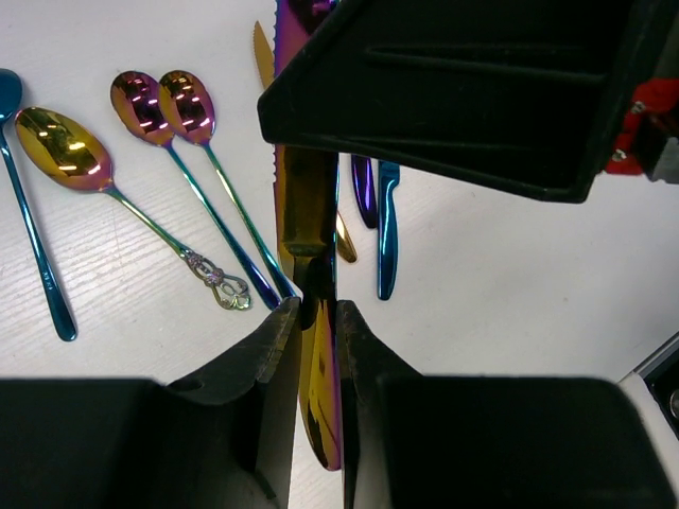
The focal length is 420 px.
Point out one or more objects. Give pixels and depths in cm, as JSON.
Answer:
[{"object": "iridescent gold-purple knife", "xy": [309, 212], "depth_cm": 12.7}]

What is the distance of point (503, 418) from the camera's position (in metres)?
0.032

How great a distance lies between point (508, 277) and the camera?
0.372 m

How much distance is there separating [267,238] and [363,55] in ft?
0.808

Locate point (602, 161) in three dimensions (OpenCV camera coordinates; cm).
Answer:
(5.2, -1.9, 8.1)

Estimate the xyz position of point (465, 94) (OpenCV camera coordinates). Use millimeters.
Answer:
(28, -36, 88)

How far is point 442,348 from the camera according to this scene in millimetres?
349

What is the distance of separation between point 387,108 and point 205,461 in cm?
8.1

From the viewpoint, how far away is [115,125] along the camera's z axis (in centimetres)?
31.4

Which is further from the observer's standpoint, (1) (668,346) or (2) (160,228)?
(1) (668,346)

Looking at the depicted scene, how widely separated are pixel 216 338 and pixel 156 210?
0.107 metres

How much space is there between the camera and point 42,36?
0.311 meters

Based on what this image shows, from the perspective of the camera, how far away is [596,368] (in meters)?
0.380

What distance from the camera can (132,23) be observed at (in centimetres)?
32.8

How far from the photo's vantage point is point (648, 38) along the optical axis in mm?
67

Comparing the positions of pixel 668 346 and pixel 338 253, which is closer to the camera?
pixel 338 253

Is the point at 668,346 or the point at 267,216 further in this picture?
the point at 668,346
